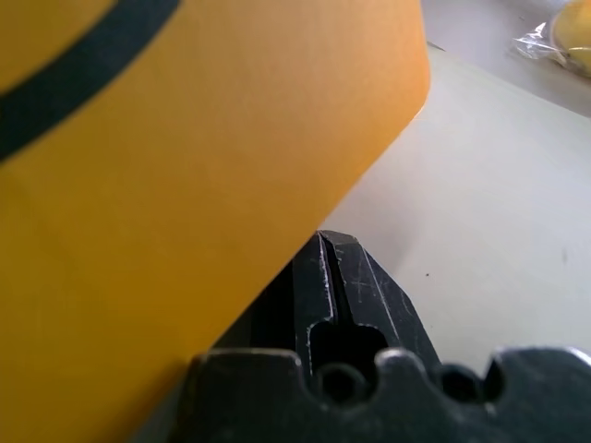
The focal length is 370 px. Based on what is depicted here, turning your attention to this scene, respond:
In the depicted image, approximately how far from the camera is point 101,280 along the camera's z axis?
52mm

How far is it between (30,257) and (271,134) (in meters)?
0.04

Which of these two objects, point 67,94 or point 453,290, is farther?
point 453,290

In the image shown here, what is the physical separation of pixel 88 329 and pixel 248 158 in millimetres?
35

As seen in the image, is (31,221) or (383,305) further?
(383,305)

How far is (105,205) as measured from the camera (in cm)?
5.0

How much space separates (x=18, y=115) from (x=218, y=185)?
0.03 meters

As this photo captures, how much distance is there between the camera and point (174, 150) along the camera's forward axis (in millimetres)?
53

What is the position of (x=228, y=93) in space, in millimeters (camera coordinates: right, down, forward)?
(-9, -19, 55)

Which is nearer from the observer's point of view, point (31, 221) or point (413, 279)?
point (31, 221)

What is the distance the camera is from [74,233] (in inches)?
1.90

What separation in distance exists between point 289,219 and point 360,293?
2.0 cm

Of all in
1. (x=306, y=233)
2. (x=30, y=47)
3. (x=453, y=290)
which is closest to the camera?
(x=30, y=47)

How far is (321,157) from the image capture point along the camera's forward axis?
0.203ft

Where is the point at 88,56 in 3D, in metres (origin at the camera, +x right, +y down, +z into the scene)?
(-0.025, -0.020, 0.045)

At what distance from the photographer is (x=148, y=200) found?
0.05 meters

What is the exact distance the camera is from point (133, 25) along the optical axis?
0.05 meters

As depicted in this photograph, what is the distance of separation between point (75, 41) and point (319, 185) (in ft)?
0.13

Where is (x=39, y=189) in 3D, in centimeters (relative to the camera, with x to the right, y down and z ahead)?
(-3.1, -0.4, 4.5)

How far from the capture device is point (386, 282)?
0.235ft

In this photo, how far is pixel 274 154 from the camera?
0.06 metres

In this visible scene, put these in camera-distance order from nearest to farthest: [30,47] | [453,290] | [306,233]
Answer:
[30,47], [306,233], [453,290]
